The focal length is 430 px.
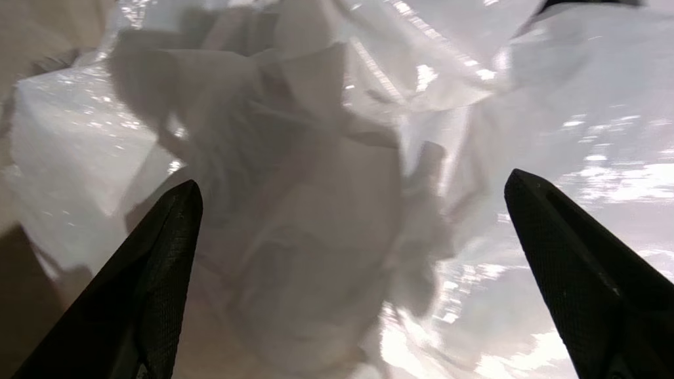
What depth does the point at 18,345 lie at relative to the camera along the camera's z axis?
45.7 centimetres

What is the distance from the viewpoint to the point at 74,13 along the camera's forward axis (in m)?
0.410

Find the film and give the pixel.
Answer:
[302, 244]

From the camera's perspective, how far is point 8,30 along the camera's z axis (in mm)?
405

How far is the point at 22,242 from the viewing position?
44.1cm

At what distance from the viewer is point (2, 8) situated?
400 millimetres
